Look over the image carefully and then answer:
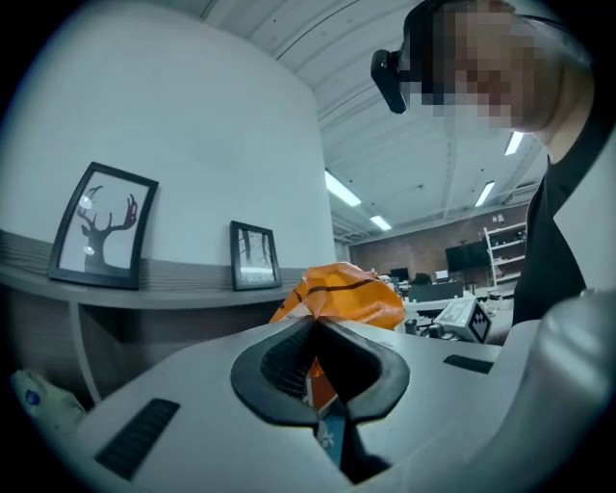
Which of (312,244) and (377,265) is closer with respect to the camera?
(312,244)

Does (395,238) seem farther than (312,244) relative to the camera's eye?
Yes

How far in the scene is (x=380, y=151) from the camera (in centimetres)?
171.7

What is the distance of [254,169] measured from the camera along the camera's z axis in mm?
382

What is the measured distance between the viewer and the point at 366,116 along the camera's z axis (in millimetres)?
1235

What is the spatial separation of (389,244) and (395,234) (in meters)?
0.353

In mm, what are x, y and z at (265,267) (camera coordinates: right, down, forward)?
(-106, 49, 324)

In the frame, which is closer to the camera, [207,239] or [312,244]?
[207,239]

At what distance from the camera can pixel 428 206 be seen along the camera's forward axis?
10.366 ft

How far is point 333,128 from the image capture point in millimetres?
1414

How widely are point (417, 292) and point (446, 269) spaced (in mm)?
2683

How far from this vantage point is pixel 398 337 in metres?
0.069

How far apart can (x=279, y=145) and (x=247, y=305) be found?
55.1 centimetres

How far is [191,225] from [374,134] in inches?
81.79

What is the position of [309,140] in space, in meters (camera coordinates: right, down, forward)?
(-0.011, -0.564, 0.673)

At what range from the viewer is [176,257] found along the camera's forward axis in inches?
8.27

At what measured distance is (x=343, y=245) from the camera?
4.979 metres

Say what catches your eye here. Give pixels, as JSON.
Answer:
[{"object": "orange wrap", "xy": [346, 294]}]
